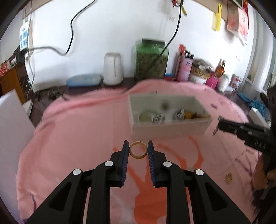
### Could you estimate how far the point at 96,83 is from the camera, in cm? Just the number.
36.1

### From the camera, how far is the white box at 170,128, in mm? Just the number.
189

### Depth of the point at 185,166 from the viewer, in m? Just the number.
0.164

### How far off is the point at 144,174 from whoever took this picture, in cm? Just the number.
15.3

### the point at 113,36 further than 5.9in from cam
Yes.

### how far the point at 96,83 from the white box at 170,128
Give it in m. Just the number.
0.314

